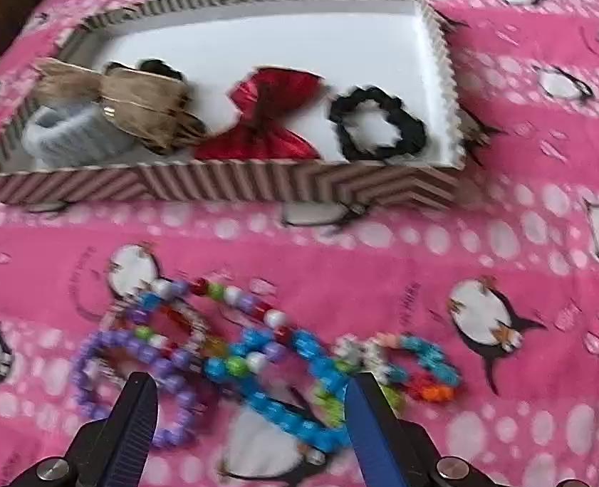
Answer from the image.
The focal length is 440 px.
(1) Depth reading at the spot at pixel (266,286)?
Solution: The camera is 23.1 cm from the spot at pixel (266,286).
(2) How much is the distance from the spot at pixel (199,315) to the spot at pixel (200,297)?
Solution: About 1.7 cm, straight-line.
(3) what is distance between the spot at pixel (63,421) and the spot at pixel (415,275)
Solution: Approximately 20.5 cm.
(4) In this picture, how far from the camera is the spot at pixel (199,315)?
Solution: Maybe 21.4 cm.
